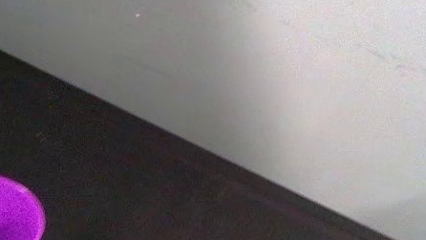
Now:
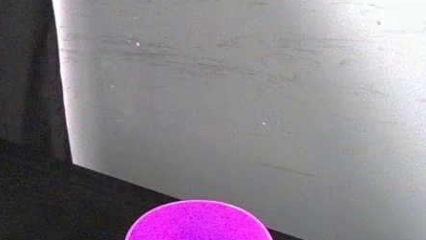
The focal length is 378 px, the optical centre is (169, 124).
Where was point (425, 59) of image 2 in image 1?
out of view
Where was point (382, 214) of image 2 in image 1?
[224, 123]
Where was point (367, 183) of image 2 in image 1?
[218, 92]
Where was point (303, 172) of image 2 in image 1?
[164, 73]
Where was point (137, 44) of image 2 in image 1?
out of view
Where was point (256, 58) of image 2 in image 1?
out of view
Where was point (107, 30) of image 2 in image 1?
out of view
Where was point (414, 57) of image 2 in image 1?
out of view
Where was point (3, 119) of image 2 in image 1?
out of view
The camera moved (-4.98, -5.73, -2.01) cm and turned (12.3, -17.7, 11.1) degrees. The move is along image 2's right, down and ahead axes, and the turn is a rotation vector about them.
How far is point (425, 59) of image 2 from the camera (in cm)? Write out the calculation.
Same point in image 1: out of view, so can't triangulate
Depth by eye ≈ 58.9 cm
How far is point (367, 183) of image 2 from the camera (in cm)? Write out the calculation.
Same point in image 1: (218, 92)
Lens distortion: small
Corrected for the turn = (218, 92) rotated by (-12.3, 17.7, -11.1) degrees = (346, 153)
Shift in y = 153 - 183 = -30 px
Pixels from centre = 153 - 124 = 29 px
Depth = (focal length * move down - pixels from centre * move ahead) / shift = (378 * (-5.73) - 29 * (-2.01)) / (-30) = (-2165.94 - (-58.29)) / (-30) = -2107.65 / (-30) = 70.3 cm
